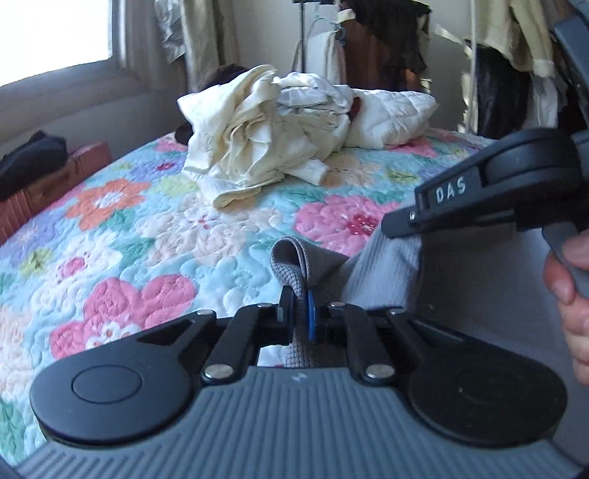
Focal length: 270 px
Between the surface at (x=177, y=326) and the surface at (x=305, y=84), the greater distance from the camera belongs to the surface at (x=305, y=84).
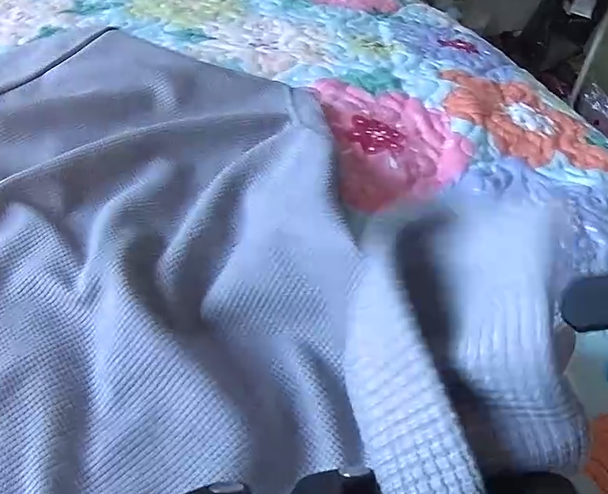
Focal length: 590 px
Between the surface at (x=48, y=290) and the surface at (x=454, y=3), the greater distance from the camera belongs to the surface at (x=454, y=3).
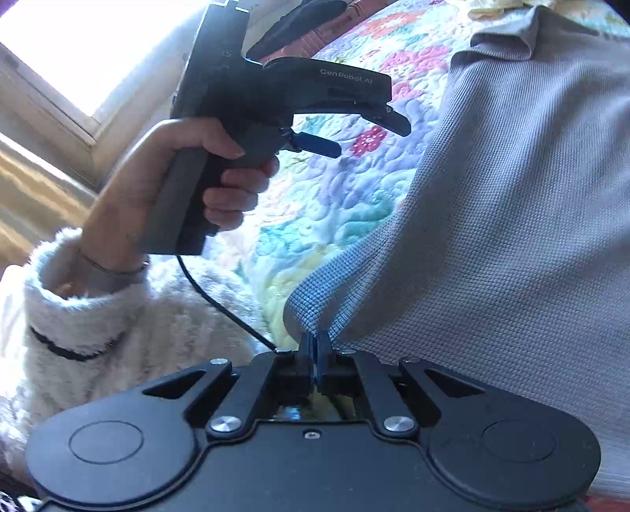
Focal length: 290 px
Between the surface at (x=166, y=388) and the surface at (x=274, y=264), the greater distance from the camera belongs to the surface at (x=274, y=264).
